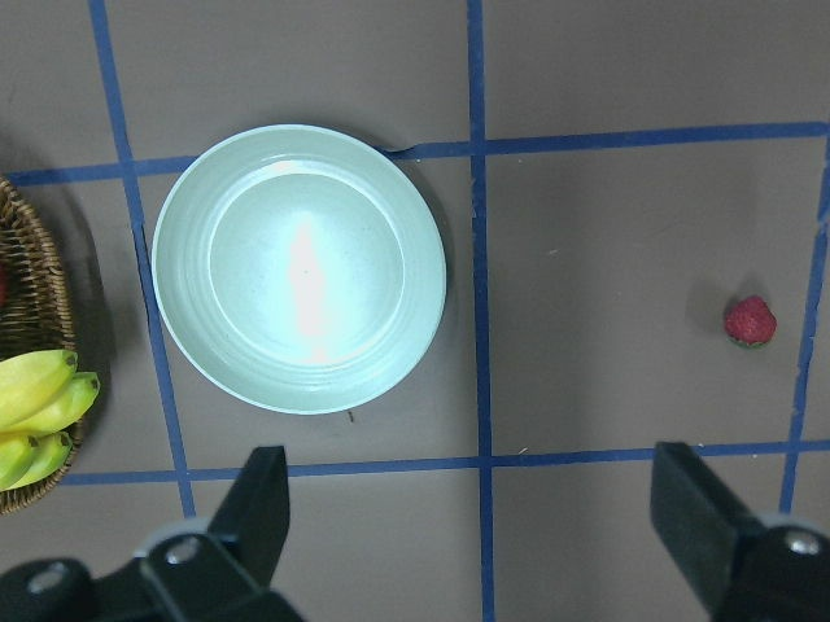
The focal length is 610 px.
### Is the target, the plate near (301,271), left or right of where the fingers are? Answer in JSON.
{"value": "left"}

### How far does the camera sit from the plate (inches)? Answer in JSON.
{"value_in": 17}

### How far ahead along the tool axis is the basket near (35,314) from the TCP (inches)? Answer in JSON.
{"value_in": 10}

